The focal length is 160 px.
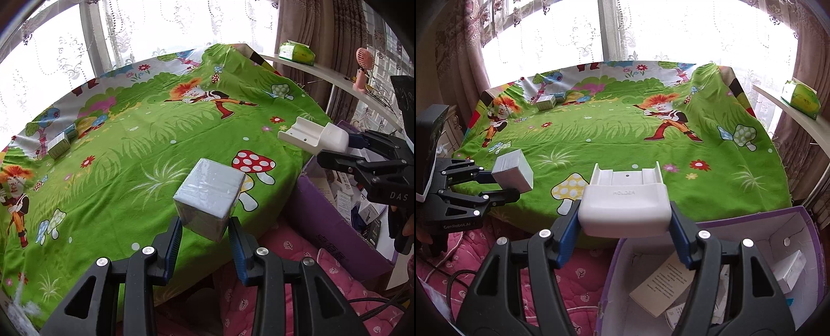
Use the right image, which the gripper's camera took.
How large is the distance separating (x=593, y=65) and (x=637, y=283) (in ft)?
2.41

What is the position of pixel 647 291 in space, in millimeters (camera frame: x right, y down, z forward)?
(28, 163, 147)

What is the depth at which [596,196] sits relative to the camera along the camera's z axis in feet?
0.35

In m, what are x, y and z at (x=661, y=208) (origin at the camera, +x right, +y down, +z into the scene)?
(0.023, 0.030, 0.096)

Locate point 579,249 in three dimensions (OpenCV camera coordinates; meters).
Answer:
(-0.070, 0.134, 0.206)

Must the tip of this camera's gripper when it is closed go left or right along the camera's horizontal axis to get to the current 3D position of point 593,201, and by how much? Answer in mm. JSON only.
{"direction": "left", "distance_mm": 22}

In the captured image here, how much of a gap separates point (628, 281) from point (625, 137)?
0.851 feet

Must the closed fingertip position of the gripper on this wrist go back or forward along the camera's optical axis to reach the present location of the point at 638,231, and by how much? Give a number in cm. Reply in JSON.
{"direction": "back", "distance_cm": 3.5}

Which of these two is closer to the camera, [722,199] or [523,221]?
[722,199]

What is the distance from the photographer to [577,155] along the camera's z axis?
28.5 centimetres

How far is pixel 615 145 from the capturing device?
30.4 centimetres

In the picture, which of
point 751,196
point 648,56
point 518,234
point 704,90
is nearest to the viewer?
point 751,196

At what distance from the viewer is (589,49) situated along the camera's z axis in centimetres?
59.5

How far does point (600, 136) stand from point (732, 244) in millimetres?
308

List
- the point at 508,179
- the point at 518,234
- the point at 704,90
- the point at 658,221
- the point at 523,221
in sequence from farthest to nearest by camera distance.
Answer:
the point at 704,90 → the point at 518,234 → the point at 523,221 → the point at 508,179 → the point at 658,221

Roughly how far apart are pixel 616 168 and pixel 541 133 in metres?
0.25

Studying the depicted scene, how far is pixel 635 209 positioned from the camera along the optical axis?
9.7cm

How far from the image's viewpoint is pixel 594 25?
0.52 meters

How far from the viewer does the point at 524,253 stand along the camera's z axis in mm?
61

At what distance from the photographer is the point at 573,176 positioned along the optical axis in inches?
9.68

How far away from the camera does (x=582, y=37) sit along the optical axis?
21.39 inches

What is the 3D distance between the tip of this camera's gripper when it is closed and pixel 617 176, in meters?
0.03

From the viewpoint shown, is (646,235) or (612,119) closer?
(646,235)

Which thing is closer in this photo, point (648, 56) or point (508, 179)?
point (508, 179)

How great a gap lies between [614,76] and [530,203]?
56.2cm

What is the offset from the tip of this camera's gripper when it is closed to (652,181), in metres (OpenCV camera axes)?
(0.022, -0.019, 0.004)
